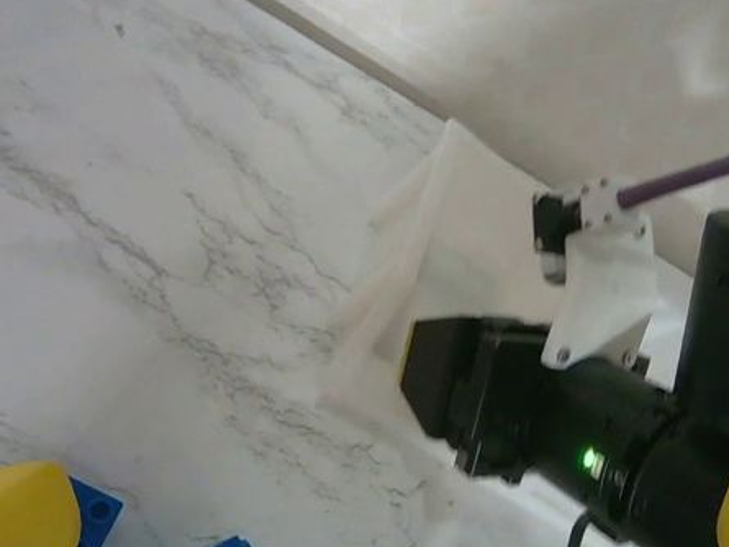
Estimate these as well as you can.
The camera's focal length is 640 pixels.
Operator: I want to know how far the spot at [262, 374] is from the camera. [centimeters]
Robot: 33.1 centimeters
Operator: farther from camera: the spot at [387, 411] or the spot at [723, 397]?
Robot: the spot at [387, 411]
Operator: How much is the distance from the spot at [518, 470] to the spot at [262, 374]? [centimeters]
Robot: 14.0 centimeters
